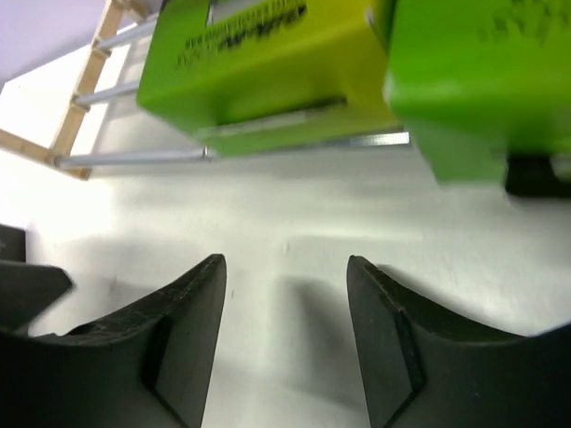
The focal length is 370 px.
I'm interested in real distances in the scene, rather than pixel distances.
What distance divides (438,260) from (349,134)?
59mm

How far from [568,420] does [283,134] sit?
0.406ft

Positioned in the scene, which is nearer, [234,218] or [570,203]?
[570,203]

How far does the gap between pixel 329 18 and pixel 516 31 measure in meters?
0.046

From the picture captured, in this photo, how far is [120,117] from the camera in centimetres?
32.6

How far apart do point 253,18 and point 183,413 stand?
4.63 inches

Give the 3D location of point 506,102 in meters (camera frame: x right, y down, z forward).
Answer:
(0.042, -0.022, 0.070)

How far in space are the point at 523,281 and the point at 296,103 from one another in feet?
0.323

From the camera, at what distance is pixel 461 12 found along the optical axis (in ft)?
0.249

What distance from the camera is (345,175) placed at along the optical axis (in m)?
0.177

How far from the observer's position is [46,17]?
410mm

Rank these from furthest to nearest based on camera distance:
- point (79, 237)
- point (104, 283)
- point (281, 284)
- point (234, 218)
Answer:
point (79, 237), point (104, 283), point (234, 218), point (281, 284)

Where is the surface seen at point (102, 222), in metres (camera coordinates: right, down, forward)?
(-0.145, 0.007, 0.289)

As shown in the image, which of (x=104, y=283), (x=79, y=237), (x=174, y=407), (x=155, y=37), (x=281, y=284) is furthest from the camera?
(x=79, y=237)

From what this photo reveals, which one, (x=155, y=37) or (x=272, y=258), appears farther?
(x=272, y=258)

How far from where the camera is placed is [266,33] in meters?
0.110

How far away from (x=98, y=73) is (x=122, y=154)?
0.130 m

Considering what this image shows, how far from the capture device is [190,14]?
13.9cm

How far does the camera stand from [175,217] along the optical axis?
24.0cm

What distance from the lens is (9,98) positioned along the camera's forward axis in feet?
1.819

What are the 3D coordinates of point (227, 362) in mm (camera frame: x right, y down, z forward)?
(-29, 74, 182)

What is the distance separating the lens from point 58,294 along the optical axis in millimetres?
176

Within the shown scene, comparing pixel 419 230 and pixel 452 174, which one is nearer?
pixel 452 174
